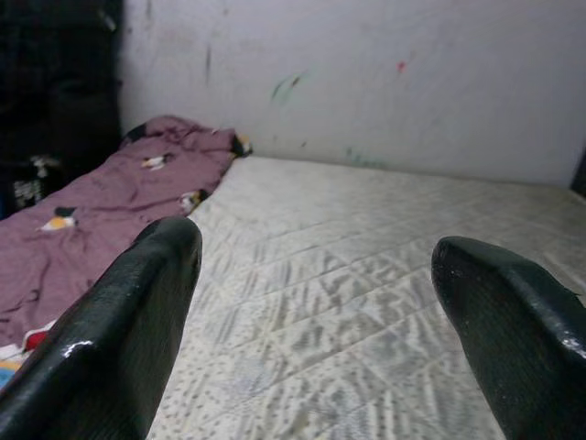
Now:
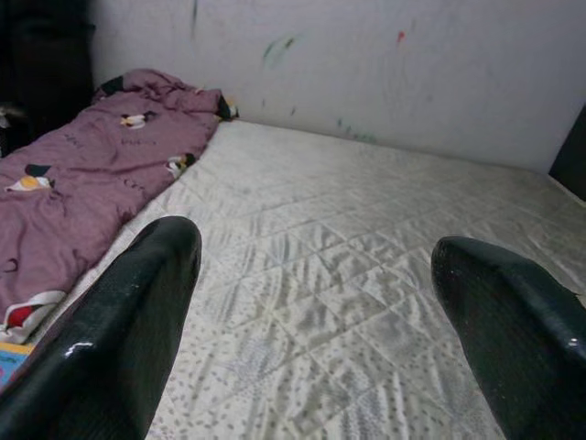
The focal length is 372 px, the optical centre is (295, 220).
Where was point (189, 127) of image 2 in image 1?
[204, 165]
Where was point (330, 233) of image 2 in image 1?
[333, 257]
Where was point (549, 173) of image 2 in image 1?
[571, 188]
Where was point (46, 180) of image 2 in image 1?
[72, 219]
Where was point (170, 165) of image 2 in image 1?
[183, 201]
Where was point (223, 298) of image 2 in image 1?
[223, 321]
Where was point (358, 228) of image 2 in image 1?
[361, 252]
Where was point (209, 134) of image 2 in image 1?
[222, 170]
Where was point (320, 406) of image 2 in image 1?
[307, 424]
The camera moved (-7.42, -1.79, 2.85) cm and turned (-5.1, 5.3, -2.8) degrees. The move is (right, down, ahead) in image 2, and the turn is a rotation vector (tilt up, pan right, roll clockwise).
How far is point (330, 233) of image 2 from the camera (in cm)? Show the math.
Match in image 1: (333, 257)
Lens distortion: small
With the camera's turn undone = (333, 257) rotated by (5.1, -5.3, 2.8) degrees = (297, 225)
Disparity in x = 297 - 330 = -33 px
Pixels from centre = 297 - 295 = 2 px
Depth = (focal length · move right - pixels from centre · move ahead) / disparity = (372 · (-7.42) - 2 · 2.85) / (-33) = (-2760.24 - 5.7) / (-33) = -2765.94 / (-33) = 83.8 cm
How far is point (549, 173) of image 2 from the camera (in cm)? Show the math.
Match in image 1: (571, 188)
Lens distortion: small
With the camera's turn undone = (571, 188) rotated by (5.1, -5.3, 2.8) degrees = (525, 169)
Disparity in x = 525 - 549 = -24 px
Pixels from centre = 525 - 295 = 230 px
Depth = (focal length · move right - pixels from centre · move ahead) / disparity = (372 · (-7.42) - 230 · 2.85) / (-24) = (-2760.24 - 655.5) / (-24) = -3415.74 / (-24) = 142.3 cm
